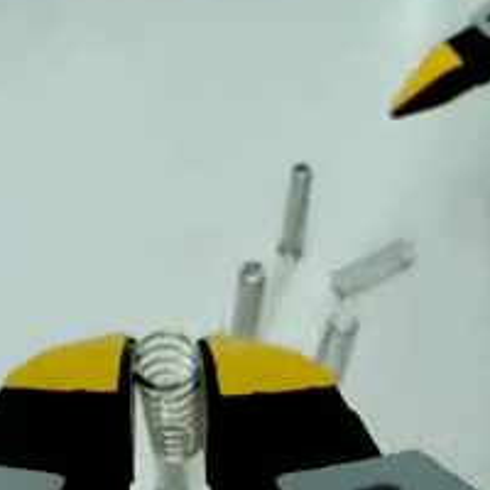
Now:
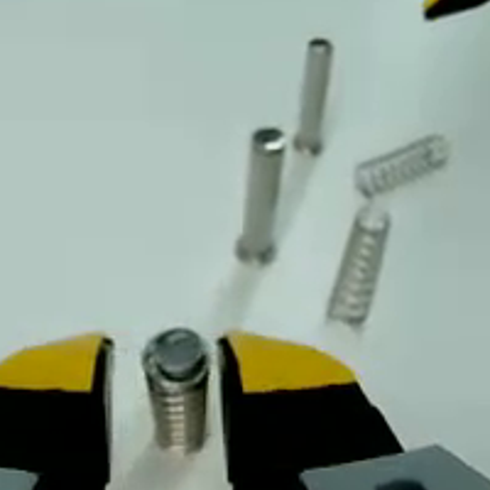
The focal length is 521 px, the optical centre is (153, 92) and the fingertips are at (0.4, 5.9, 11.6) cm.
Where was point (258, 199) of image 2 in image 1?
[243, 318]
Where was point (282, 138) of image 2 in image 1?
[264, 267]
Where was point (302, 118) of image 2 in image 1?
[285, 231]
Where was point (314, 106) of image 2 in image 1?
[295, 219]
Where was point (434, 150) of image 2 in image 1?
[404, 251]
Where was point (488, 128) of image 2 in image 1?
[455, 222]
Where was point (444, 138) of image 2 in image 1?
[412, 240]
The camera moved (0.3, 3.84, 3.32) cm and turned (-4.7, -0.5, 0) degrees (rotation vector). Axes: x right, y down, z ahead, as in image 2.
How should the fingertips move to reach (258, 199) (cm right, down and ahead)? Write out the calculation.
In image 1: (243, 318)
Lens distortion: too large to triangulate
Depth by eye: about 17.6 cm
Right of the camera: about 3.7 cm
Down from the camera: about 3.7 cm
Offset = (right, down, depth) - fingertips = (3.7, 3.7, 17.6) - (0.4, 5.9, 11.6) = (3.3, -2.2, 6.0) cm
Is that point where the fingertips would close? no
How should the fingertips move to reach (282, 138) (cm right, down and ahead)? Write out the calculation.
In image 1: (264, 267)
Lens distortion: too large to triangulate
Depth by eye: about 16.7 cm
Right of the camera: about 4.3 cm
Down from the camera: about 1.5 cm
Offset = (right, down, depth) - fingertips = (4.3, 1.5, 16.7) - (0.4, 5.9, 11.6) = (3.9, -4.4, 5.1) cm
Is that point where the fingertips would close? no
